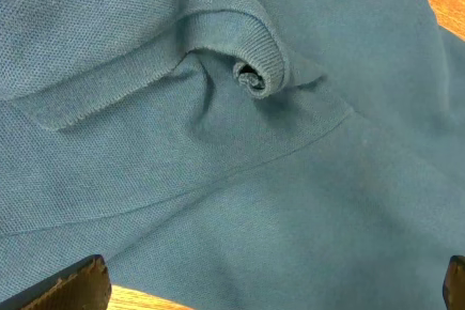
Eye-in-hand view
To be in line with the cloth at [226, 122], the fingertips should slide 31 millimeters to the left.
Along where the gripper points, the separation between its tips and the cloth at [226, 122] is 119 millimeters.
